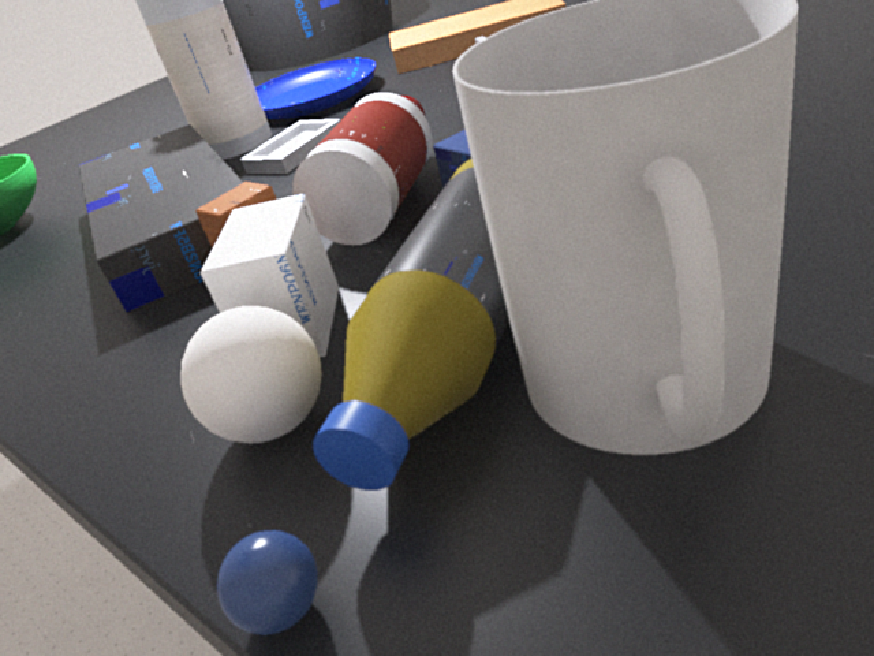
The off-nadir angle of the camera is 56 degrees.
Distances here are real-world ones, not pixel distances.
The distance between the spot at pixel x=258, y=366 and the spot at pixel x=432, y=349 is 0.068 metres.
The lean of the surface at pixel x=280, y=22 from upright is 7 degrees.
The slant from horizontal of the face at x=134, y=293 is 90 degrees.
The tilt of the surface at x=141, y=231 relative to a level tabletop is 0 degrees.
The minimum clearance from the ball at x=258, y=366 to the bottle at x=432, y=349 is 0.014 metres.
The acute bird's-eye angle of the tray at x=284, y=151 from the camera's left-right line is 60 degrees.
